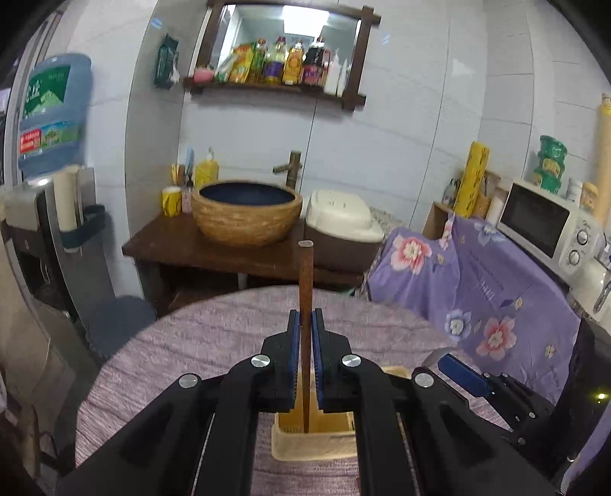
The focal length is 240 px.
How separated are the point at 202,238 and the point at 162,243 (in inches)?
5.47

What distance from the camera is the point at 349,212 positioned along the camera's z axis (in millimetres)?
597

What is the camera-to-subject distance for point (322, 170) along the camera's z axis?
994 millimetres

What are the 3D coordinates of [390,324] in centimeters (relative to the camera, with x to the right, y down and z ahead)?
(19.8, 16.0, 50.5)

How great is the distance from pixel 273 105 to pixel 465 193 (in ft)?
3.041

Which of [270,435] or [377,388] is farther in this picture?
[270,435]

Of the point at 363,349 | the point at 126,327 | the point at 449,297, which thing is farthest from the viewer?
the point at 449,297

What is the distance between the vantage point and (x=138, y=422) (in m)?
0.042

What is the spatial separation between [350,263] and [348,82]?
0.761 m

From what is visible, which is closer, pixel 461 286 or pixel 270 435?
pixel 270 435

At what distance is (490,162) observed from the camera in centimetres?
83.5

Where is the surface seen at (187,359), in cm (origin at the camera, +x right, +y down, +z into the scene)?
(-20.5, 17.9, 33.9)

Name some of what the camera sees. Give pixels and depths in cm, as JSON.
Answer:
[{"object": "brown wooden chopstick", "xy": [306, 275], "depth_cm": 11.3}, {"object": "cream plastic utensil holder", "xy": [313, 446], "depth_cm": 18.2}]

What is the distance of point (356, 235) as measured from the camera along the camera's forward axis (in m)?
0.601

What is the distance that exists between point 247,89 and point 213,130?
23.2cm

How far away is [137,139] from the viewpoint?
554 millimetres

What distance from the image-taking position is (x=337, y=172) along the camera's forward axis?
1.002 meters

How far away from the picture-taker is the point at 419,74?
75.7 centimetres
